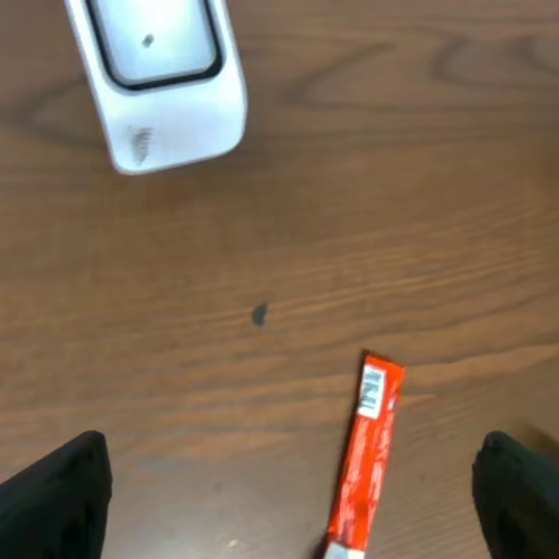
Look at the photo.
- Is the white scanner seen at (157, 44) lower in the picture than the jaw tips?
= no
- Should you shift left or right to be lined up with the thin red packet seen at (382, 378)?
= right
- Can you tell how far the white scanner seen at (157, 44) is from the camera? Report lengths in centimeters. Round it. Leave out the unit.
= 30
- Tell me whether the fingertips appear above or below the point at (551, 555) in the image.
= above
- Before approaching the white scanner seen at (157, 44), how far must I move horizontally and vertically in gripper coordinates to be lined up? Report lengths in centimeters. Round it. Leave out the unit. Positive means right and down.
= (-8, -7)
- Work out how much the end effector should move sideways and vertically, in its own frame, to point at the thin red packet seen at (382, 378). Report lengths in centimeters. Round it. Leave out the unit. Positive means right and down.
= (6, 14)
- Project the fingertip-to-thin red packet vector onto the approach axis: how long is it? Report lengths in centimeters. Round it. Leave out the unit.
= 21
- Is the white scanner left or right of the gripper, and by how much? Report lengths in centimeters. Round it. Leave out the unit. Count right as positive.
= -8
